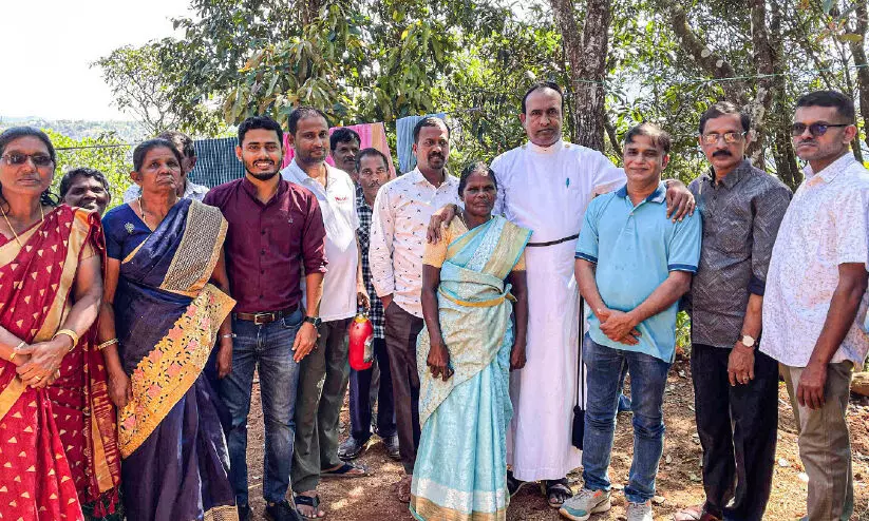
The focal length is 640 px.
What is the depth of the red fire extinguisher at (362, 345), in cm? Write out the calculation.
Edge pixels: (360, 313), (360, 370)
Actual span: about 33.7 cm
Apparent span = 370 - 313 = 57 px
Depth = focal length * actual span / apparent span = 640 * 33.7 / 57 = 378.4 cm
